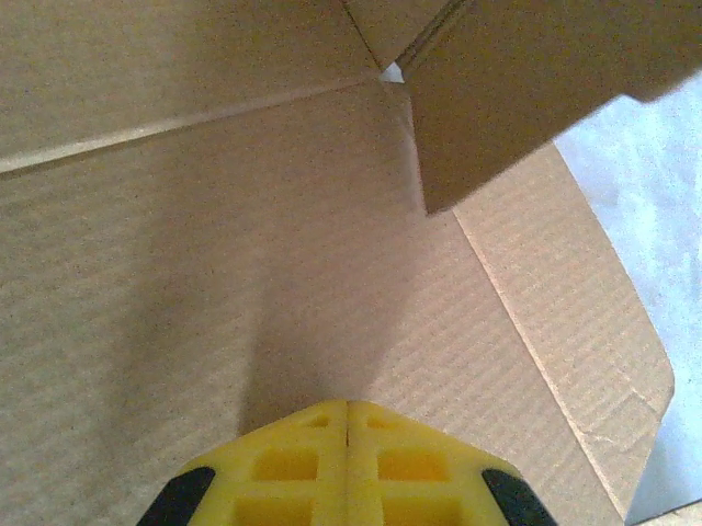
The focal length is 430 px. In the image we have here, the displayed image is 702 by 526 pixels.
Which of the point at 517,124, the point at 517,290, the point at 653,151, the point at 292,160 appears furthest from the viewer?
the point at 653,151

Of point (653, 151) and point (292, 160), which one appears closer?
point (292, 160)

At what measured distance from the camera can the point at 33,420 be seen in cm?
7.6

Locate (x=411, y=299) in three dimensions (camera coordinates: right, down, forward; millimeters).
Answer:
(18, 9, 116)

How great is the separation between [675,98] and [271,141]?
221 mm

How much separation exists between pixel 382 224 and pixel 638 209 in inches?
4.91

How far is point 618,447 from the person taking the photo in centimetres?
13.4

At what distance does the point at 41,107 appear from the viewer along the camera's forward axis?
9.0cm

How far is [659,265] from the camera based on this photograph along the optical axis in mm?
171

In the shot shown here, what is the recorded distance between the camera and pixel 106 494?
0.254ft

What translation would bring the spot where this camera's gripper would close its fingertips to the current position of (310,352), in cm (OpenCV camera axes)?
(-0.8, -1.4, 0.7)

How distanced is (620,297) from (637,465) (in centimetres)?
5.6

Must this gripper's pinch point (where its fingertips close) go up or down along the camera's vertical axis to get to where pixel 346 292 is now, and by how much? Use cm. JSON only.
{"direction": "up", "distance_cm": 2.8}

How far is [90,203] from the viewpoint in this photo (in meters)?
0.09

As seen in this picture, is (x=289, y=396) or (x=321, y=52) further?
(x=321, y=52)

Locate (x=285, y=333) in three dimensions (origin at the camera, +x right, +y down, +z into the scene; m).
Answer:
(-0.013, 0.015, 0.099)

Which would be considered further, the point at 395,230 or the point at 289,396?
the point at 395,230

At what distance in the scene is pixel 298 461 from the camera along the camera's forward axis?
72mm

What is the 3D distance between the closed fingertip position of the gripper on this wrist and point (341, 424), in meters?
0.02

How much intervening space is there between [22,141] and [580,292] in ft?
0.53

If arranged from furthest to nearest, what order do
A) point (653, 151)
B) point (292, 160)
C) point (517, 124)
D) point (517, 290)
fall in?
point (653, 151) → point (517, 290) → point (292, 160) → point (517, 124)

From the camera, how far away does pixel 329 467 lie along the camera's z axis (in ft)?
0.21

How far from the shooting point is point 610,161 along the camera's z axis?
0.18 meters

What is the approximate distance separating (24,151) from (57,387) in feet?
0.16

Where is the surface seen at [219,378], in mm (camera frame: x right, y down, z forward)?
(-26, 24, 91)

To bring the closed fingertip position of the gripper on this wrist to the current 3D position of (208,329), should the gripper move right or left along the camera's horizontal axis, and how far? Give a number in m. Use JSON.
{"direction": "left", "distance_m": 0.030}

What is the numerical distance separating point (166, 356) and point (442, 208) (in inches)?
3.12
